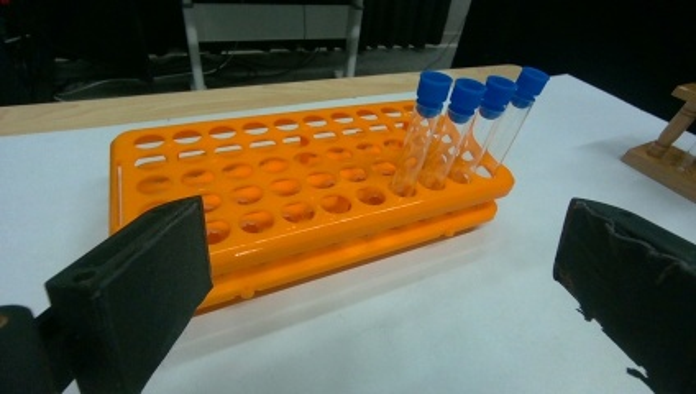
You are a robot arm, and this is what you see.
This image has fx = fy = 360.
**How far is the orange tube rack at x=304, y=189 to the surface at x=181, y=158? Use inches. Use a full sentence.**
The segment joining the orange tube rack at x=304, y=189 and the surface at x=181, y=158 has a length of 3.2 inches.

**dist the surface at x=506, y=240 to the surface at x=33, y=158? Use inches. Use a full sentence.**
The distance separating the surface at x=506, y=240 and the surface at x=33, y=158 is roughly 14.3 inches.

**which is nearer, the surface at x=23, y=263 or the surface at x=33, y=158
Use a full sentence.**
Between the surface at x=23, y=263 and the surface at x=33, y=158, the one closer to the camera is the surface at x=23, y=263.

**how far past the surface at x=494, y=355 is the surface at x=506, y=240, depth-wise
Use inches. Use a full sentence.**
Relative to the camera, the surface at x=506, y=240 is deeper than the surface at x=494, y=355 by 2.8 inches.

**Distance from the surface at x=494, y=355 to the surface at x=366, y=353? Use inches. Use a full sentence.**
The vector from the surface at x=366, y=353 to the surface at x=494, y=355 has a length of 2.8 inches.

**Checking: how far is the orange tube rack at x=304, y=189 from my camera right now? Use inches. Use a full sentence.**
The orange tube rack at x=304, y=189 lies at roughly 8.2 inches from the camera.

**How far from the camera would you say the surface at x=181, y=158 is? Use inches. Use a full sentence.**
Measured from the camera, the surface at x=181, y=158 is 8.7 inches away.

